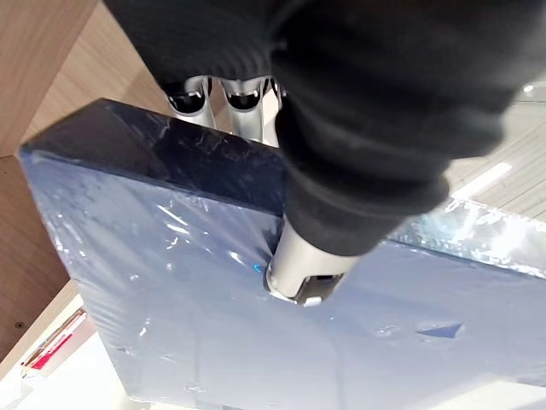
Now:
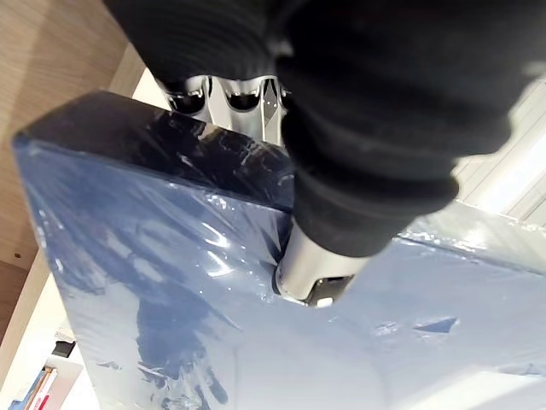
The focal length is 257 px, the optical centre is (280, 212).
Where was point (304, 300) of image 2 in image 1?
on the gripper
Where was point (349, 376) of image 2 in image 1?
out of view
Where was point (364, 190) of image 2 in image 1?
on the gripper
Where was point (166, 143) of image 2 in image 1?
on the gripper
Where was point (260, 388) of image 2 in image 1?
out of view
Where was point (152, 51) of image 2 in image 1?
on the gripper
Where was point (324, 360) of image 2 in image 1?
out of view
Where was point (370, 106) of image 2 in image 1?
on the gripper
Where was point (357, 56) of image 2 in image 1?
on the gripper
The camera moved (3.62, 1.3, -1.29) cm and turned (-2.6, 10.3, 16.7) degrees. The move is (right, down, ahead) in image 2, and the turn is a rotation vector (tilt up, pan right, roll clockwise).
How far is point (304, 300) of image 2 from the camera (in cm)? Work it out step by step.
In image 1: it moves with the camera, so can't triangulate
Estimated depth ≈ 9.8 cm
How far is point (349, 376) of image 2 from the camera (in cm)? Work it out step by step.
In image 1: out of view, so can't triangulate
Estimated depth ≈ 16.7 cm
